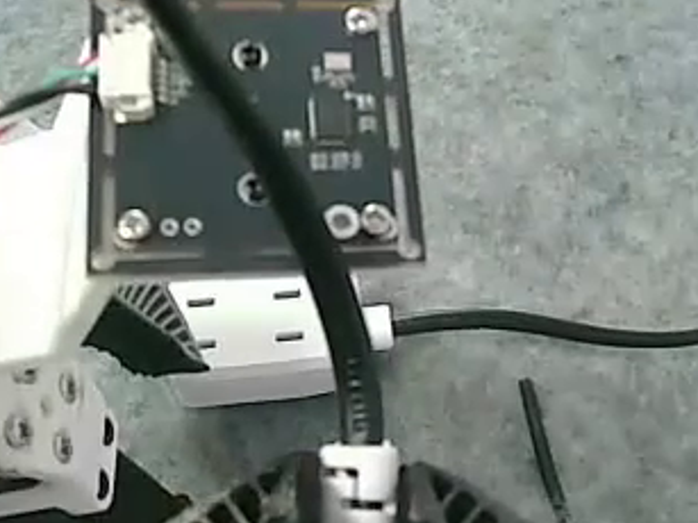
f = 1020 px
[INFO] the surface at (624, 87) z-depth: 12.6 inches
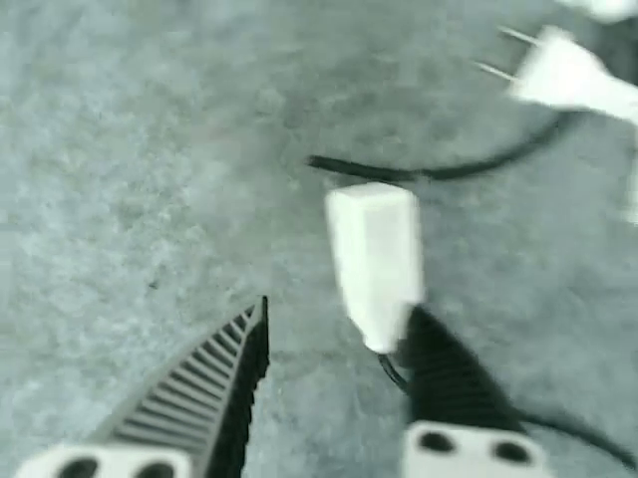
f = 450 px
[INFO] the surface at (246, 112) z-depth: 6.2 inches
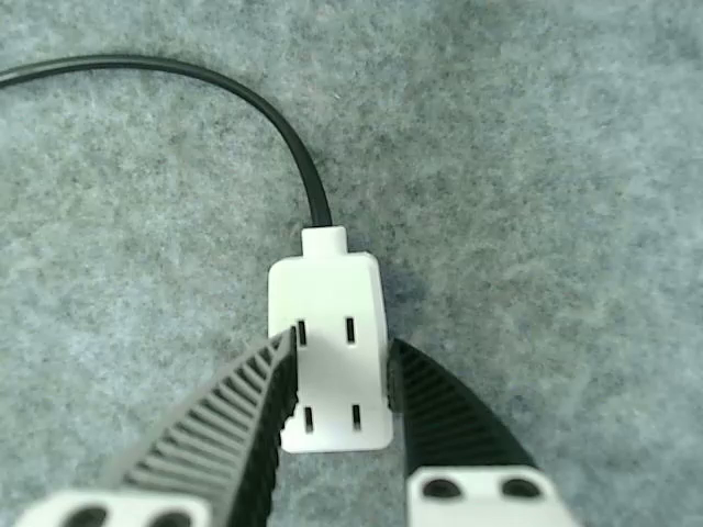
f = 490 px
[INFO] the surface at (303, 484) z-depth: 5.7 inches
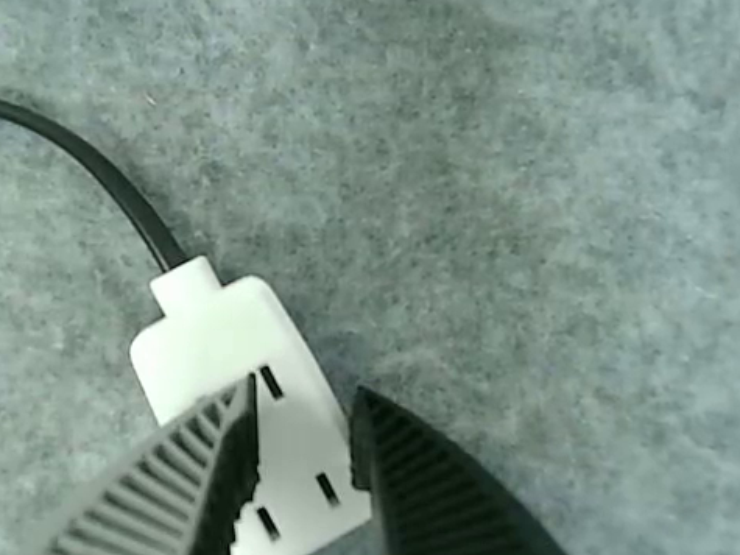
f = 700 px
[INFO] the surface at (581, 16) z-depth: 6.0 inches
